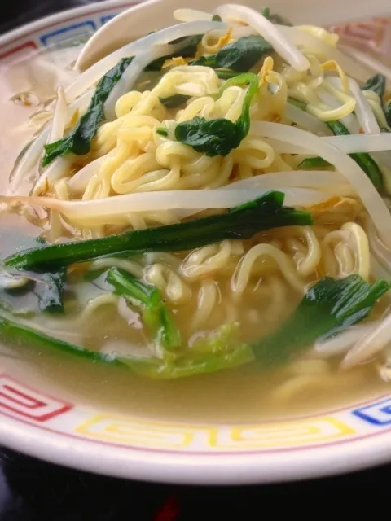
Depth of the green leafy vegetable @ (170, 234) from the viewer?
0.231 m
distance from camera to point (129, 65)?
0.273 m
Which object has the greater depth, point (204, 37) or point (303, 286)?
point (204, 37)
Say the depth of point (295, 211).
0.233 m
